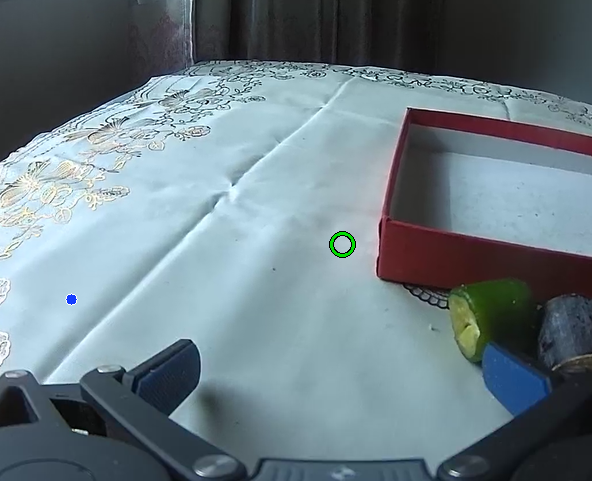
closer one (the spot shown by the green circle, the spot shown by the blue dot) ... the spot shown by the blue dot
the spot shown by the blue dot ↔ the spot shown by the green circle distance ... 6 inches
